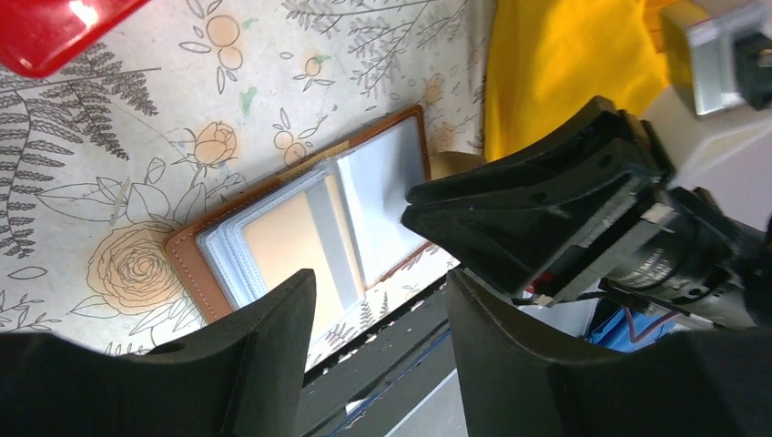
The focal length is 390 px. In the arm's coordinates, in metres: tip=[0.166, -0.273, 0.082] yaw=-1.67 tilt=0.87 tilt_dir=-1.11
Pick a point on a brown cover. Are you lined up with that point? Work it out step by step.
Brown cover: at (180, 248)
Going straight down, the gripper lands at: (293, 222)
Offset right in the picture ≈ -0.048 m
Offset up in the picture ≈ 0.002 m
Picture right, in the arm's axes = (cos(yaw), sin(yaw)) = (cos(-1.67), sin(-1.67)) = (-0.099, -0.995)
Picture up, in the arm's axes = (-sin(yaw), cos(yaw)) = (0.995, -0.099)
Move = offset right × picture right + offset up × picture up = -0.048 × (-0.099, -0.995) + 0.002 × (0.995, -0.099) = (0.007, 0.048) m
New position = tip + move = (0.166, -0.273) + (0.007, 0.048) = (0.173, -0.225) m
Distance to move = √(0.007² + 0.048²) = 0.049 m
Lined up (within 0.02 m)? 0.049 ≥ 0.02, so no
